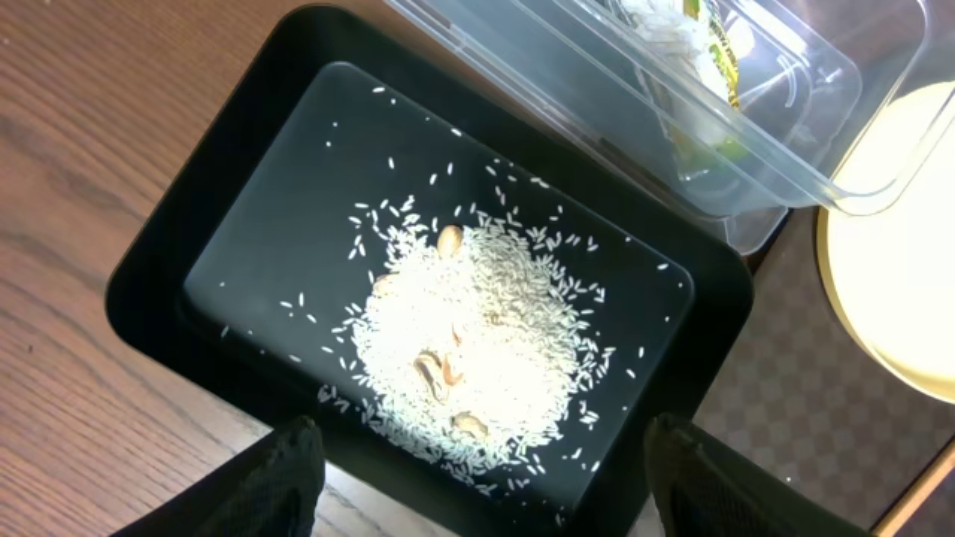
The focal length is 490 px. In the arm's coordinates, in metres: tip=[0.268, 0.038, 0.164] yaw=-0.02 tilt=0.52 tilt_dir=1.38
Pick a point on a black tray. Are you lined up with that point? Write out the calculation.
Black tray: pixel (243, 243)
Spot straight below the gripper: (448, 350)
Gap right in the picture ≈ -0.110 m
Gap up in the picture ≈ 0.056 m
Picture right, in the arm's axes = (cos(yaw), sin(yaw)) = (cos(-0.02), sin(-0.02)) = (1.000, -0.020)
Picture up, in the arm's axes = (-sin(yaw), cos(yaw)) = (0.020, 1.000)
Move = gap right × picture right + gap up × picture up = -0.110 × (1.000, -0.020) + 0.056 × (0.020, 1.000) = (-0.109, 0.058) m
Target = tip + move = (0.268, 0.038) + (-0.109, 0.058) = (0.159, 0.096) m
Length of the move = √((-0.109)² + 0.058²) = 0.123 m
Lined up (within 0.02 m)? 0.123 ≥ 0.02, so no
